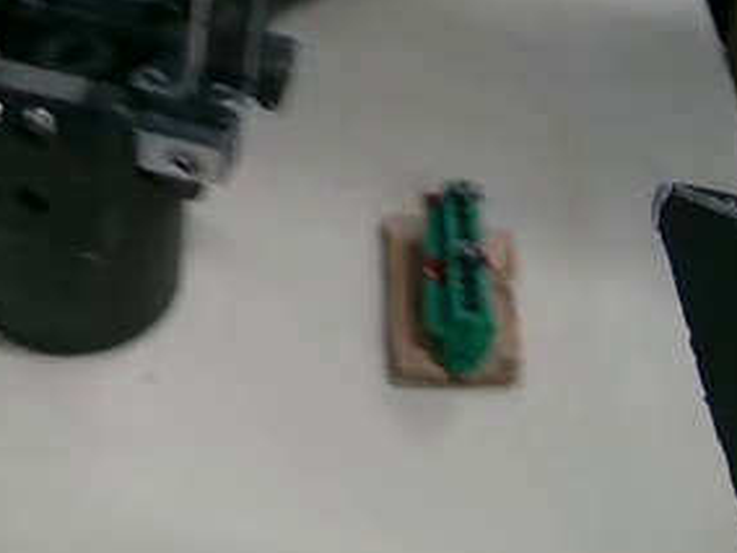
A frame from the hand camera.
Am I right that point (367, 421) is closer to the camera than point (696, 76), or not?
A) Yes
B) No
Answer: A
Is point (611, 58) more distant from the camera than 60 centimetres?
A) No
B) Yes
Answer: A
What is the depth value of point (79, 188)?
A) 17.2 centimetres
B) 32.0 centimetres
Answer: A
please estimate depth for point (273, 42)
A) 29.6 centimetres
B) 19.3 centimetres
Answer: B
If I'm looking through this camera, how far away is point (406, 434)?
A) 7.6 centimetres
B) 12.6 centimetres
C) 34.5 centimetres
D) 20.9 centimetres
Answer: D
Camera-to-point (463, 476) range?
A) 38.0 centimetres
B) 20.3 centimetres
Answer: B
